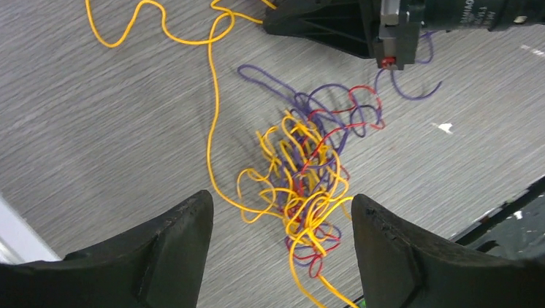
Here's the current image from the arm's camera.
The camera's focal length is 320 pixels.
What's the depth of the spot at (383, 195) in this frame? Roughly is fine.
11 in
What's the depth of the spot at (82, 177) in this frame? Roughly is fine.
9 in
What's the depth of the spot at (375, 127) in this frame? Roughly is fine.
10 in
What's the depth of the spot at (296, 202) in this frame? Roughly is fine.
10 in
What's the depth of the spot at (151, 249) in this frame? Roughly is fine.
3 in
What's the depth of the spot at (542, 42) in this frame? Roughly is fine.
11 in
What's the camera depth reading for the spot at (14, 252)? Roughly is fine.
10 in
From the spot at (82, 177), how far is the spot at (375, 127)? Roughly is fine.
9 in
